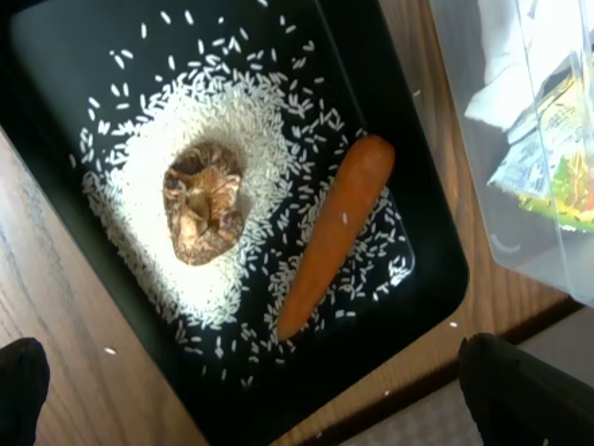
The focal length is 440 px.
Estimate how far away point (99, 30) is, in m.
0.22
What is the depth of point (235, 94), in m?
0.24
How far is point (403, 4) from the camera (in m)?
0.27
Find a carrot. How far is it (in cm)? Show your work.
Position in the image: (367, 165)
Endpoints: (278, 335), (382, 139)
Size in the image = √((382 - 278)² + (335 - 139)²) = 222 px
Actual size ≈ 13.4 cm
Depth = focal length · actual size / size in the image = 440 · 13.4 / 222 = 26.6 cm
